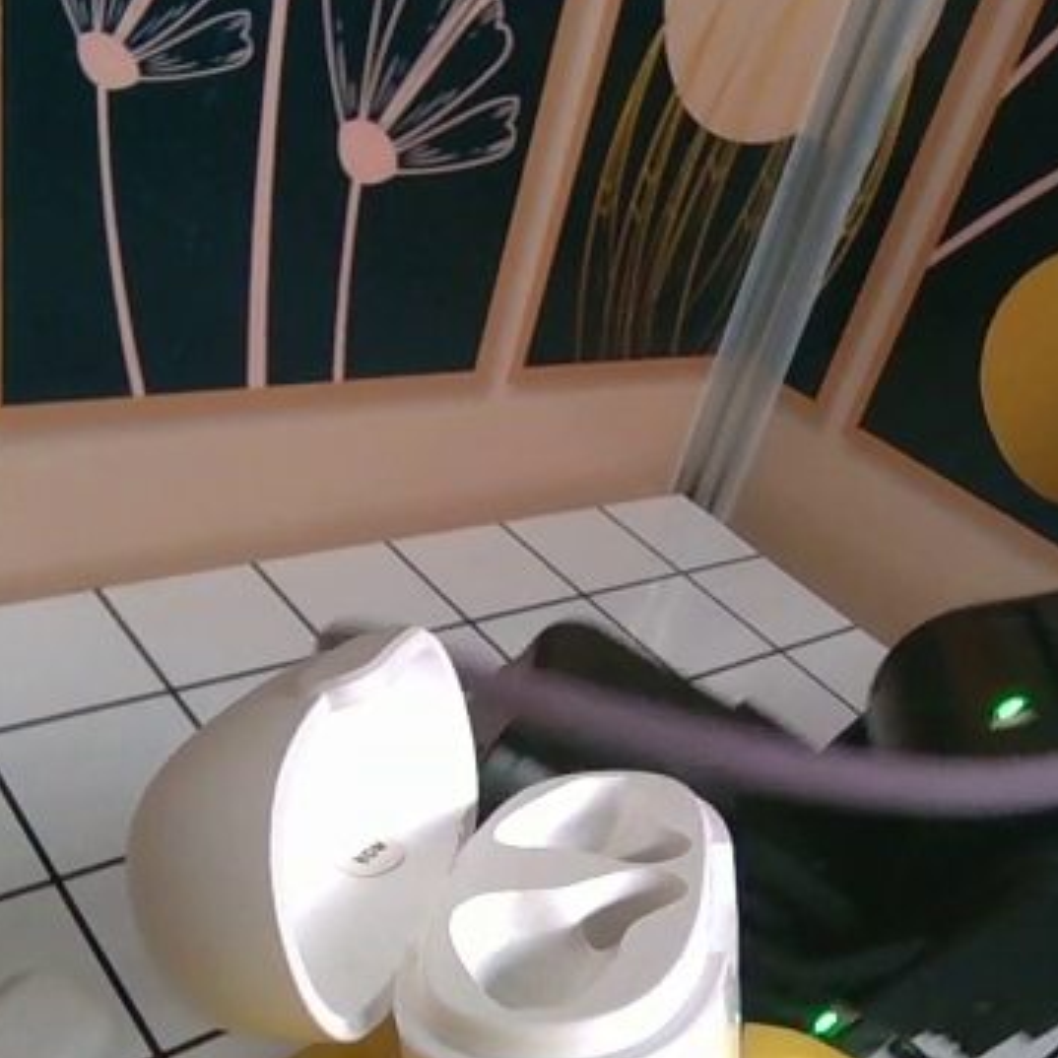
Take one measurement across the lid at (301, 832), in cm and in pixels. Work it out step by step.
True size ~ 3.3 cm
Edges: (209, 1018), (403, 629)
Apparent size = sqrt((403 - 209)**2 + (1018 - 629)**2) = 435 px
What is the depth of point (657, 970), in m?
0.07
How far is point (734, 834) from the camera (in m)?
0.24
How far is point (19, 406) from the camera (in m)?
0.58
